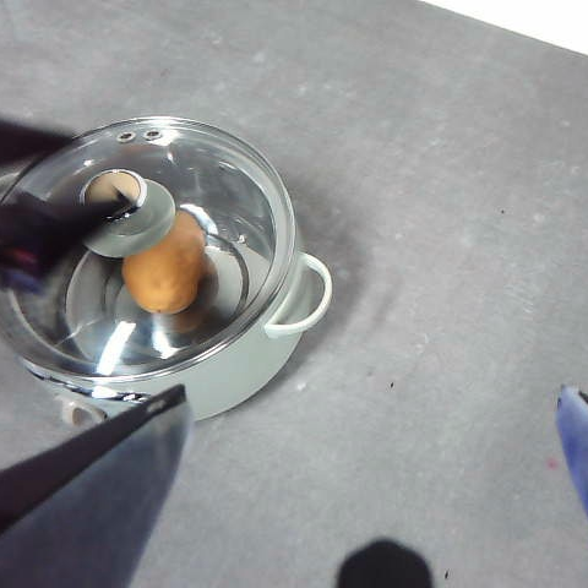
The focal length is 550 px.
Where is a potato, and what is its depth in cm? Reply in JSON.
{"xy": [163, 275], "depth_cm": 45.7}
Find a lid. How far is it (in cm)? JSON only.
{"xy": [174, 165], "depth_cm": 48.7}
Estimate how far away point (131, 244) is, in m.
0.396
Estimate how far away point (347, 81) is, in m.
0.697
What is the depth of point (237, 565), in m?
0.451
